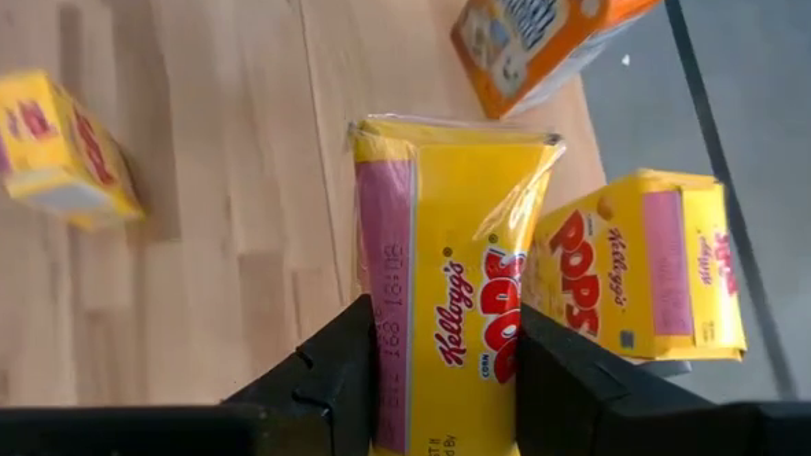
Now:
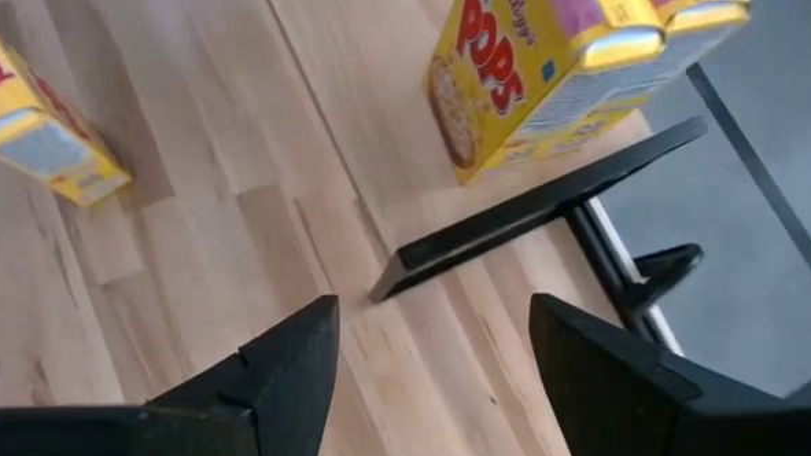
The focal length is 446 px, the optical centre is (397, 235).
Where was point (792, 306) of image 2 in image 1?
hidden
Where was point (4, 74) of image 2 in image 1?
[47, 126]
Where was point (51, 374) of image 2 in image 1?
[15, 386]
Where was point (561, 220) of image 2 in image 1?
hidden
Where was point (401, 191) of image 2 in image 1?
hidden
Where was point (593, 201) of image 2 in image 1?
hidden
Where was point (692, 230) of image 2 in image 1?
hidden
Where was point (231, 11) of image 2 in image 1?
[284, 68]
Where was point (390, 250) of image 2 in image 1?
hidden
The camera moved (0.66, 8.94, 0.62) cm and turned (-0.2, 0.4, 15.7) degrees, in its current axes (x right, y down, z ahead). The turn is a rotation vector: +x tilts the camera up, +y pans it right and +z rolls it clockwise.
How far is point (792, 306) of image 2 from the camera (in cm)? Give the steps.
In image 1: hidden, so can't triangulate
Depth ≈ 145.5 cm
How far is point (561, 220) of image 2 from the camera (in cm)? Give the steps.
In image 1: hidden, so can't triangulate
Depth ≈ 43.4 cm
